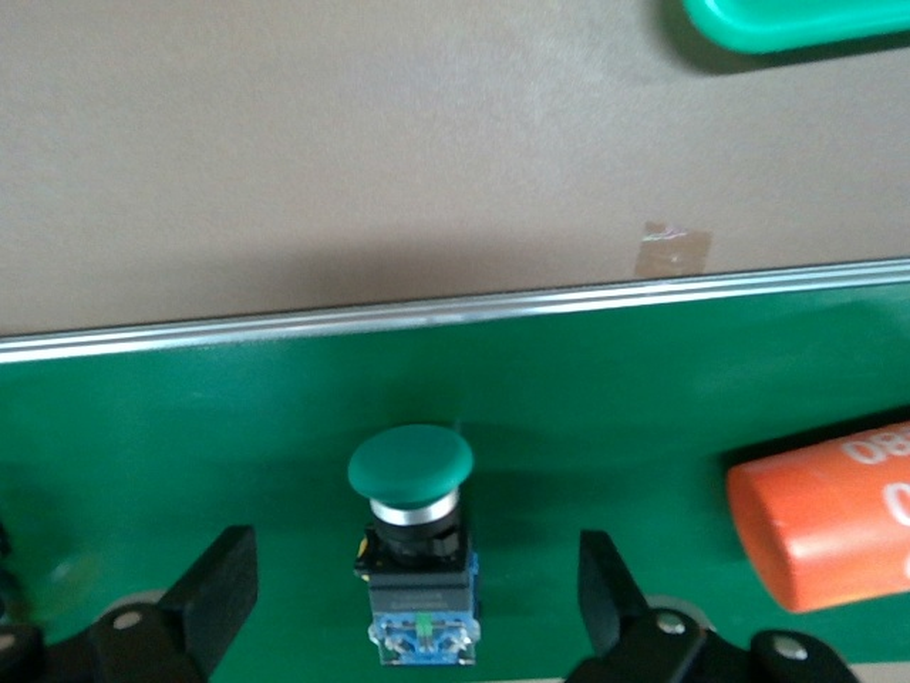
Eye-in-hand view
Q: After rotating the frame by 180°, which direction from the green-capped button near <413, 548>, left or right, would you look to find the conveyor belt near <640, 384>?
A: Left.
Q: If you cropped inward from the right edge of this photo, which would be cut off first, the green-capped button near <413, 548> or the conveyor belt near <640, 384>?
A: The conveyor belt.
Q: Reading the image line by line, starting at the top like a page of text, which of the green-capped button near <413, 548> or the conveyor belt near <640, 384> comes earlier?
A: The conveyor belt.
